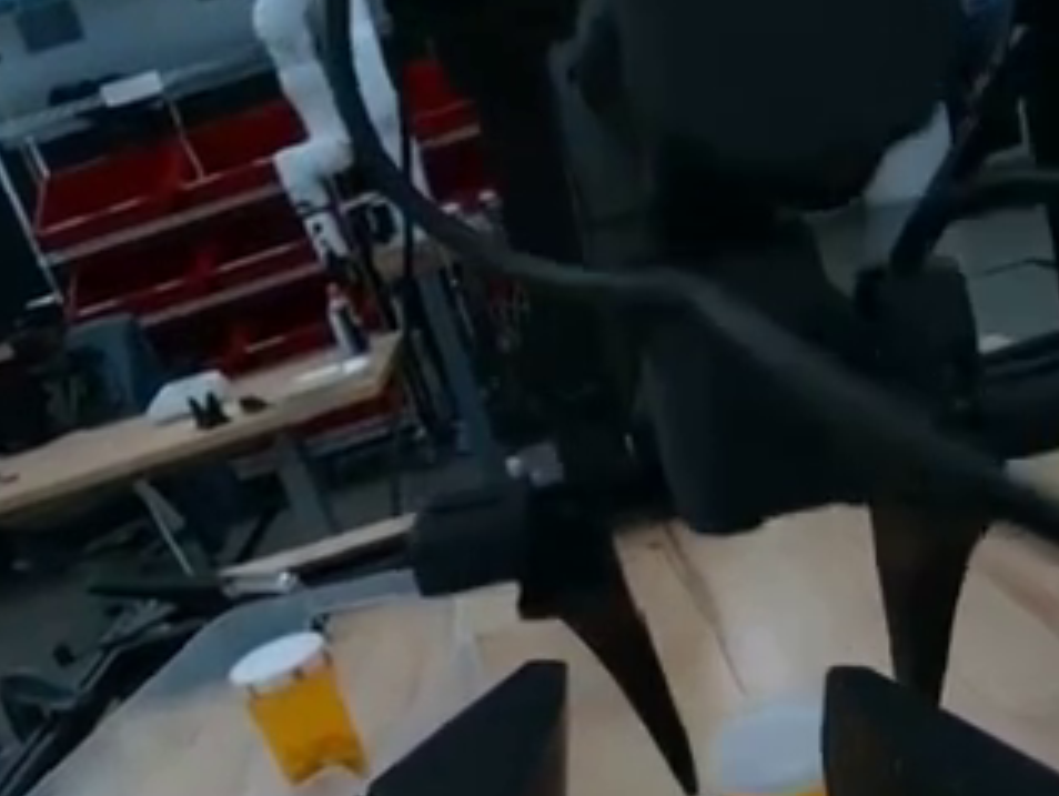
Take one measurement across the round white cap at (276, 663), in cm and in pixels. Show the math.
True size ≈ 4.6 cm
Edge pixels: (233, 685), (326, 639)
Size in pixels = √((326 - 233)² + (685 - 639)²) = 104 px
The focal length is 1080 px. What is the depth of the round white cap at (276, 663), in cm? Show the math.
Depth = focal length × true size / size in pixels = 1080 × 4.6 / 104 = 47.8 cm
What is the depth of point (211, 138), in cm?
365.0
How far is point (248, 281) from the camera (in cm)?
350.4
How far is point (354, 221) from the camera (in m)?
2.372
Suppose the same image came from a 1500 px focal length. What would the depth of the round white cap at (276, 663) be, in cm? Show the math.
Depth = focal length × true size / size in pixels = 1500 × 4.6 / 104 = 66.3 cm
